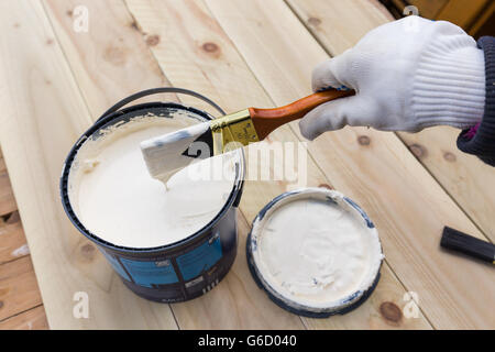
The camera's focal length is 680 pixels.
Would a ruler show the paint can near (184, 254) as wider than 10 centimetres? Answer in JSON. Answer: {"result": true}
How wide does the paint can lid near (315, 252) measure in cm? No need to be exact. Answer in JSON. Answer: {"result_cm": 15}
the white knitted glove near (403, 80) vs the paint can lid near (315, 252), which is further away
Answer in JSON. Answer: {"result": "paint can lid"}
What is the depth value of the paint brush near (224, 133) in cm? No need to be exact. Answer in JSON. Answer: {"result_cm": 64}
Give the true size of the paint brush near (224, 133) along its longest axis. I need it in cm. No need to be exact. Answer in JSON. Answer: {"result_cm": 21}
